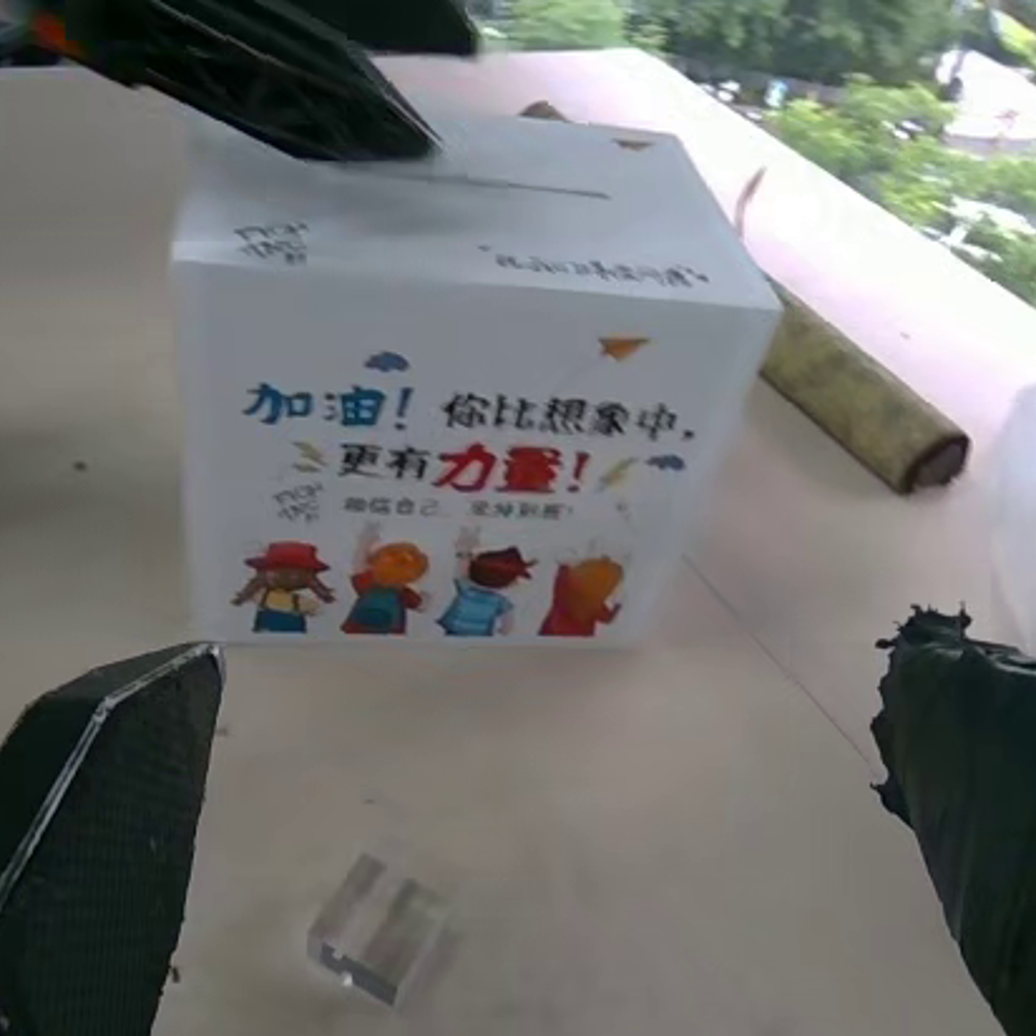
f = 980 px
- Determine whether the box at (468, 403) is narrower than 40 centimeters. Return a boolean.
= True
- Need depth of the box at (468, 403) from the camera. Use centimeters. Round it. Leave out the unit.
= 30
